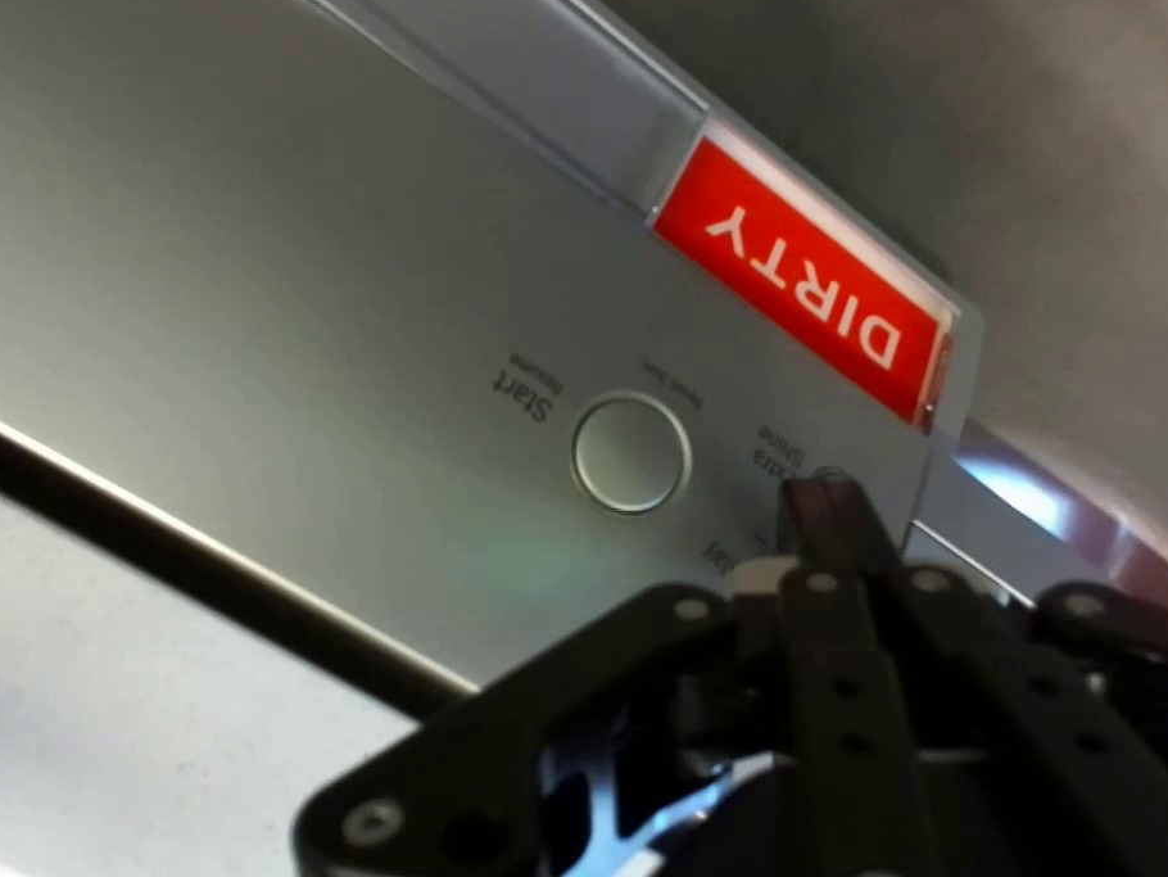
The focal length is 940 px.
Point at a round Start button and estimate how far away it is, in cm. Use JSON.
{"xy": [629, 453], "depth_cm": 16.7}
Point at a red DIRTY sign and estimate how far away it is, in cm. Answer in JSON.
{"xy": [798, 272], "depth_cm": 21.3}
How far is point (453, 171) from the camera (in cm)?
17.1
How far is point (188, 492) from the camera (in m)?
0.14
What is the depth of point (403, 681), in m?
0.15
